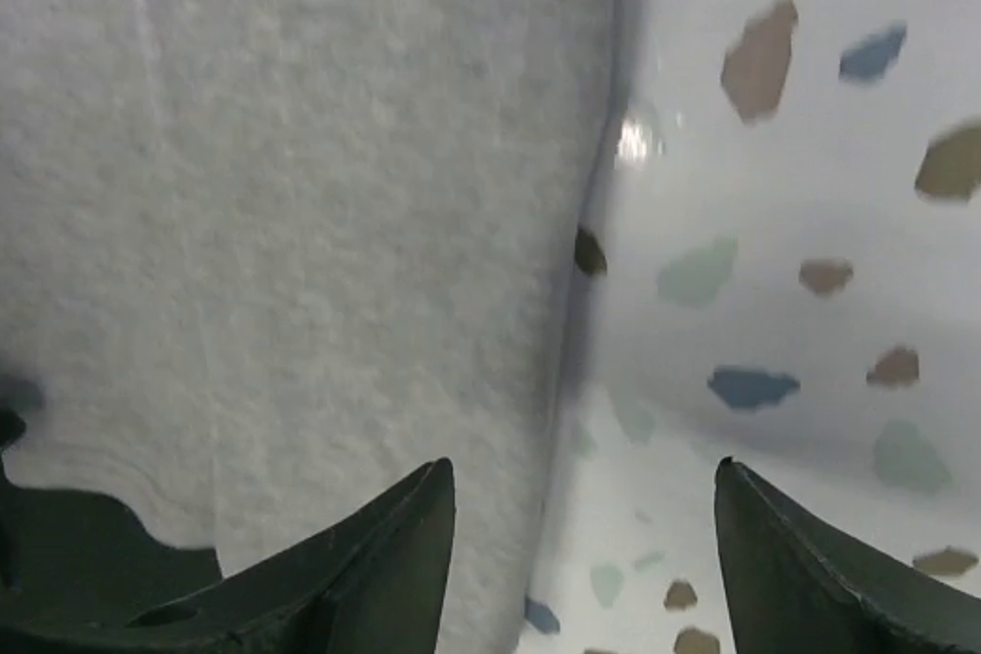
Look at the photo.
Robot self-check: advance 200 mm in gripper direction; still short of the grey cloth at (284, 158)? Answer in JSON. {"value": false}
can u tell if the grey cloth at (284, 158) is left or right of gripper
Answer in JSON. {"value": "left"}
